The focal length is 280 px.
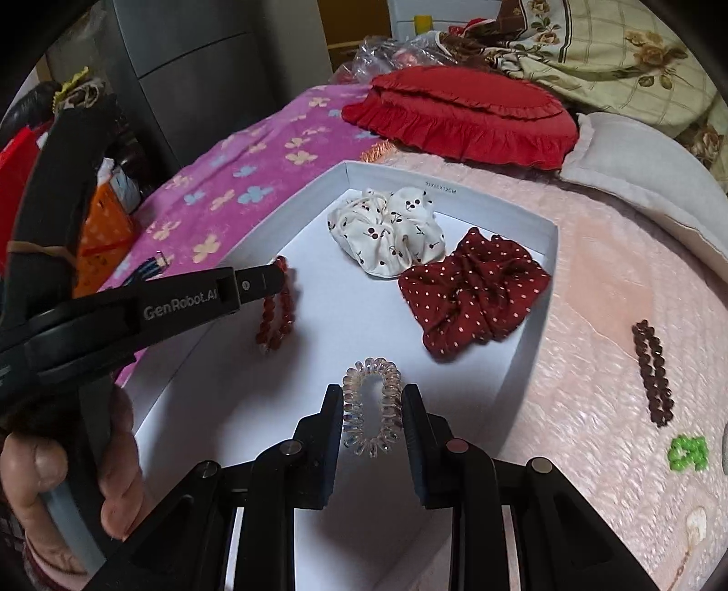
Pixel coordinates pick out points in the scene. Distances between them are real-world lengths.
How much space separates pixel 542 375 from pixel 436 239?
0.372ft

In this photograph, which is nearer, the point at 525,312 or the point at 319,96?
the point at 525,312

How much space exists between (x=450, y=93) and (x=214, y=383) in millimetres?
386

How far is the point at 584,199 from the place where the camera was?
0.735 ft

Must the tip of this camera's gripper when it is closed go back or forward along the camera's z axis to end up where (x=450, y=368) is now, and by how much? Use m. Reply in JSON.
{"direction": "forward", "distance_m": 0.025}

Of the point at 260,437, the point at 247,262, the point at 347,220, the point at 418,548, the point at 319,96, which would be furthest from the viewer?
the point at 319,96

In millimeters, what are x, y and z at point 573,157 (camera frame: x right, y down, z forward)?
(247, -196, 219)

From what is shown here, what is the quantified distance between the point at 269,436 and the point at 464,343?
0.393 feet

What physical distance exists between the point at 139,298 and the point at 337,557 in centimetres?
14.8

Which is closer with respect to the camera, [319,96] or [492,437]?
[492,437]

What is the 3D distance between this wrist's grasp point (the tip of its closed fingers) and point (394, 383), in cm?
1.6

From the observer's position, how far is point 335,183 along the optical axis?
24.6 centimetres

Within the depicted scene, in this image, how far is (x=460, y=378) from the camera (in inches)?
5.96

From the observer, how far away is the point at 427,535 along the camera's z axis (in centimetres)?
11.2

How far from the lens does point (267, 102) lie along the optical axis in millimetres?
1018

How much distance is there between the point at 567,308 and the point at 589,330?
0.024 metres

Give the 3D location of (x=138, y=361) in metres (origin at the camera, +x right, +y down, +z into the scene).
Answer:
(-0.165, 0.028, 0.153)

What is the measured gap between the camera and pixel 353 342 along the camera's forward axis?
17.0 cm

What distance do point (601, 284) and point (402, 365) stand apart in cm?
18.4

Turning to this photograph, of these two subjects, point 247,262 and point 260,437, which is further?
point 247,262

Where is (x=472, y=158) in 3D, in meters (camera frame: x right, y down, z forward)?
(0.116, -0.178, 0.251)

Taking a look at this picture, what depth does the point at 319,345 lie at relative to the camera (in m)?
0.173

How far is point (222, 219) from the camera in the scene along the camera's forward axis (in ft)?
0.935

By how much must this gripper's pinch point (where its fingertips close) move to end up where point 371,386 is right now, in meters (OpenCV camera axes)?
(0.002, 0.000, 0.029)

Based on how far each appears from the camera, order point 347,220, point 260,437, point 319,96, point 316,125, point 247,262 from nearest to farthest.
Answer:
1. point 260,437
2. point 347,220
3. point 247,262
4. point 316,125
5. point 319,96

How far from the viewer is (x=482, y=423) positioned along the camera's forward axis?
138 mm

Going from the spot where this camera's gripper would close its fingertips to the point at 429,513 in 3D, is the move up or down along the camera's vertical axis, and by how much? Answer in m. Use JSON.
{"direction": "down", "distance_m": 0.062}
